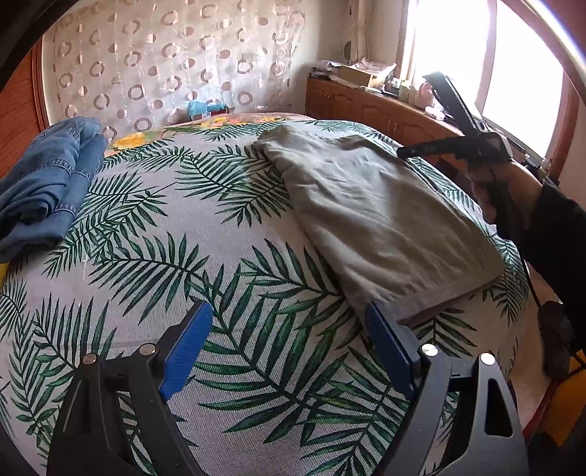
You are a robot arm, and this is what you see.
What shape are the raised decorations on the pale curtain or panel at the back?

They are round, like small rings.

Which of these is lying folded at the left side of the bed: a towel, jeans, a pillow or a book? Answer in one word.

Jeans

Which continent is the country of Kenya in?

Kenya is in Africa.

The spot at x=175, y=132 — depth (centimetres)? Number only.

96.5

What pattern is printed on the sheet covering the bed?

It has dark green palm leaves on a pale background.

